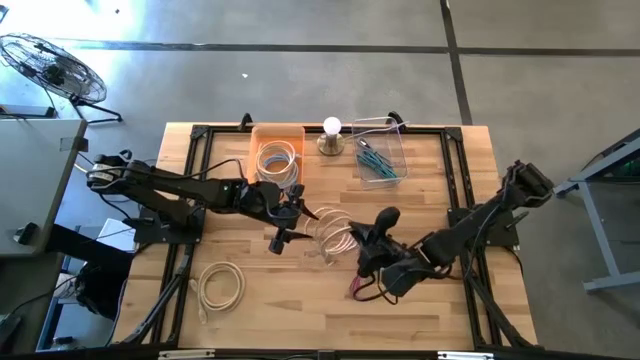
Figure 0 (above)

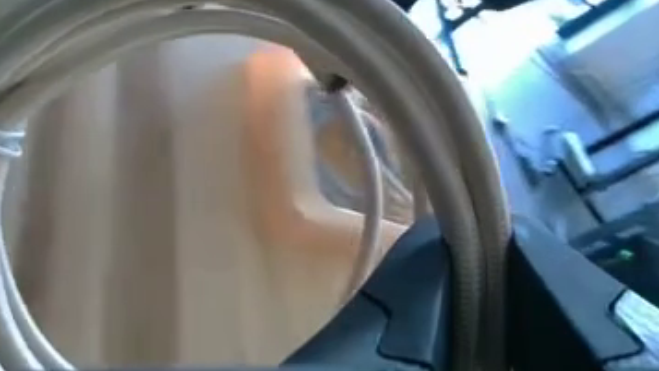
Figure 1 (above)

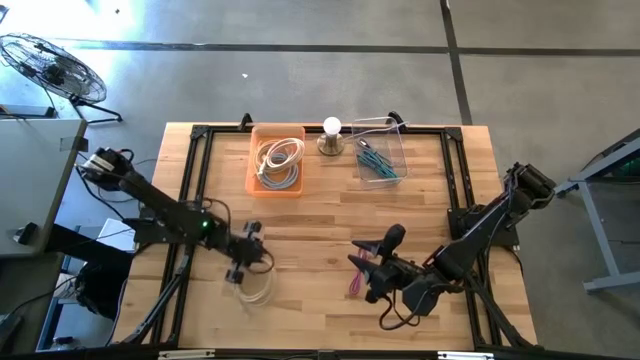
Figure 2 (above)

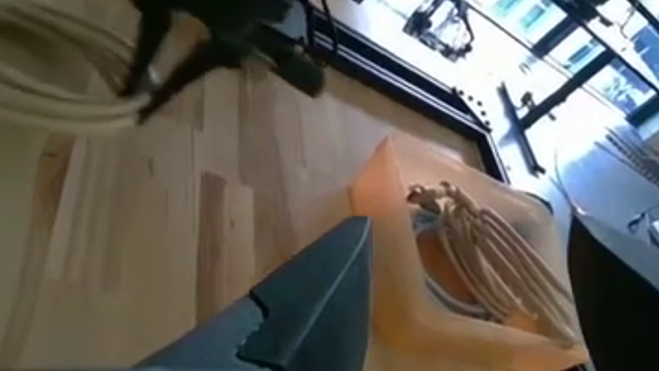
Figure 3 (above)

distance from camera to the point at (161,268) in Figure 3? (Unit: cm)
Maybe 40.3 cm.
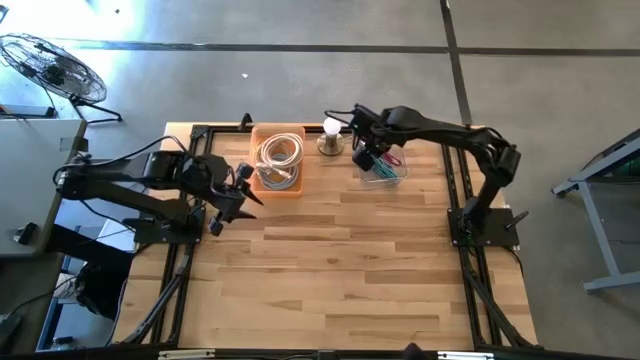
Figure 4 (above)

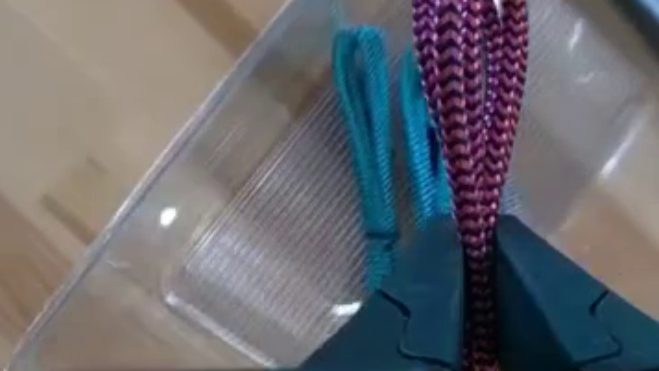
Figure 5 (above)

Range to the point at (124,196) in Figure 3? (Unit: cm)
Somewhere near 42.0 cm.
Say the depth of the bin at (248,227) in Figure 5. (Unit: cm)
Estimated at 26.0 cm.
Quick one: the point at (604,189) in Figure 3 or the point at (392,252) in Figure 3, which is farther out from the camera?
The point at (604,189) in Figure 3, by depth.
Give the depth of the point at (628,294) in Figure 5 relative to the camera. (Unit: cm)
The point at (628,294) in Figure 5 sits about 28.5 cm away.
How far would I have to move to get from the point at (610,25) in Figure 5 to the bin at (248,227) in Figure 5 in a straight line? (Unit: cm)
About 19.3 cm.
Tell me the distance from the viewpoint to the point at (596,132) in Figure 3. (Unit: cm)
About 425.1 cm.
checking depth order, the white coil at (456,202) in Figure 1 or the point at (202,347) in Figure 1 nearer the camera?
the white coil at (456,202) in Figure 1
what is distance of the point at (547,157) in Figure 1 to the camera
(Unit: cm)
337.8 cm or so.
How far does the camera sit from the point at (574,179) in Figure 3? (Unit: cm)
Its depth is about 342.8 cm.
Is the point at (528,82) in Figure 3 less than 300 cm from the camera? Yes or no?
No.
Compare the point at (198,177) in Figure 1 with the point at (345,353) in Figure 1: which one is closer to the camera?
Going with the point at (345,353) in Figure 1.
